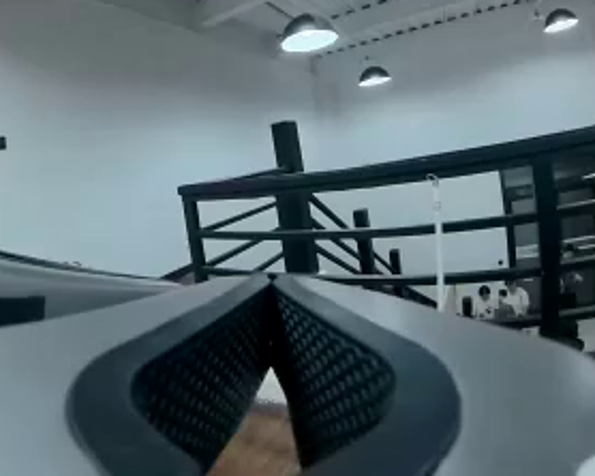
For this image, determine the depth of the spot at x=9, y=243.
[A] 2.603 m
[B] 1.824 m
[B] 1.824 m
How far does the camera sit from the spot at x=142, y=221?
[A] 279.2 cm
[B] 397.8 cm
[A] 279.2 cm
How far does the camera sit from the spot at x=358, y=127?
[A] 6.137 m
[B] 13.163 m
[A] 6.137 m
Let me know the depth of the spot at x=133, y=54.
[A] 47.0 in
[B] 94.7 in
[B] 94.7 in
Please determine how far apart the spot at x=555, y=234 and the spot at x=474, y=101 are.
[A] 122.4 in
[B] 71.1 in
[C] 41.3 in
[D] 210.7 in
[D] 210.7 in
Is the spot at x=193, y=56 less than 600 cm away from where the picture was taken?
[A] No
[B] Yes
[B] Yes
